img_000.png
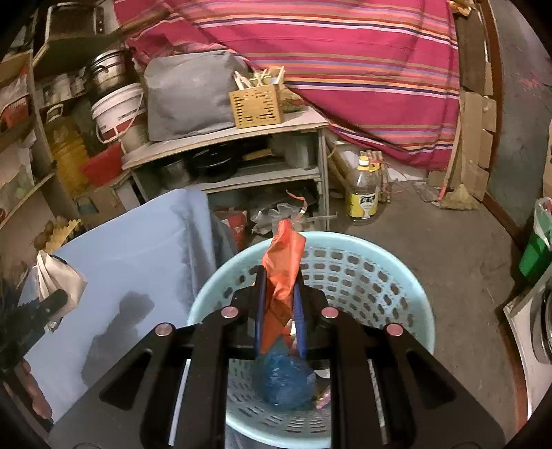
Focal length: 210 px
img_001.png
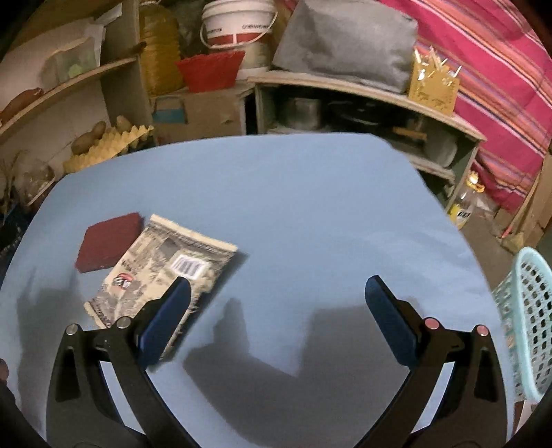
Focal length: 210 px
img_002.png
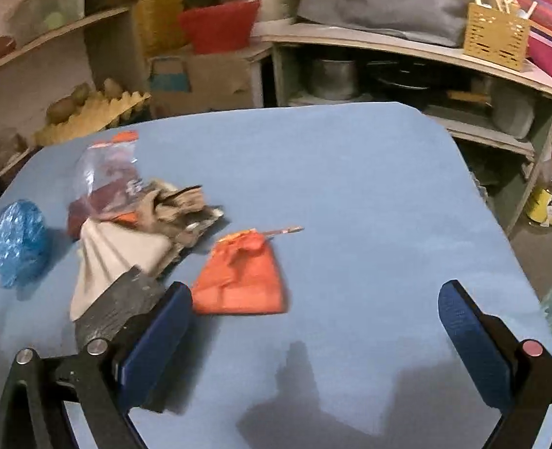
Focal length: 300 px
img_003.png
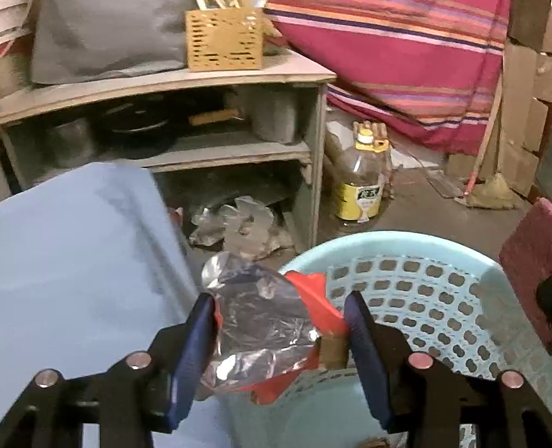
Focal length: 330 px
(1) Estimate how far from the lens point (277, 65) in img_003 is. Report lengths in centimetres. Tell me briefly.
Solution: The depth of point (277, 65) in img_003 is 65.2 cm.
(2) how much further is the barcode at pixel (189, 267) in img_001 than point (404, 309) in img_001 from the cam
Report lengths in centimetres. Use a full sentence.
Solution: Behind point (404, 309) in img_001, at a greater camera distance, sits the barcode at pixel (189, 267) in img_001, by 8.3 cm.
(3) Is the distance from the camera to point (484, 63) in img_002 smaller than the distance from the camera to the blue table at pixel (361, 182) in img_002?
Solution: no
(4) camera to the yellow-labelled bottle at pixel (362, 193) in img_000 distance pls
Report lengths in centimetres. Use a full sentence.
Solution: Along the camera's viewing axis, the yellow-labelled bottle at pixel (362, 193) in img_000 is 90.9 cm out.
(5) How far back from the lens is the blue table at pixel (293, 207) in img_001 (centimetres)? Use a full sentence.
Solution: As far as I can tell, the blue table at pixel (293, 207) in img_001 is 21.6 cm from the camera.
